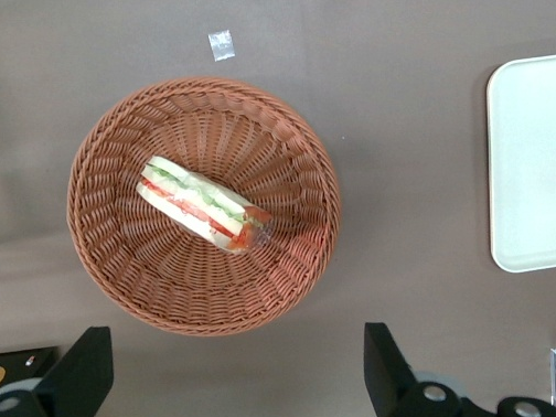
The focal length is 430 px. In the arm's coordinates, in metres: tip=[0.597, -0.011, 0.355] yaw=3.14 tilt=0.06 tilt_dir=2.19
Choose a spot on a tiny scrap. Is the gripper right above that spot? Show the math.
Tiny scrap: pixel (221, 42)
Spot straight below the gripper: (245, 156)
Error right in the image ~ -0.025 m
Error up in the image ~ 0.130 m
Image right, in the arm's axes = (cos(yaw), sin(yaw)) = (cos(3.14), sin(3.14)) = (-1.000, 0.002)
Image up, in the arm's axes = (-sin(yaw), cos(yaw)) = (-0.002, -1.000)
Move = error right * image right + error up * image up = -0.025 * (-1.000, 0.002) + 0.130 * (-0.002, -1.000) = (0.025, -0.130) m
Goal = tip + move = (0.597, -0.011) + (0.025, -0.130) = (0.622, -0.141) m
Distance to move = sqrt(0.025**2 + (-0.130)**2) = 0.132 m
Lined up (within 0.02 m)? 0.132 >= 0.02, so no
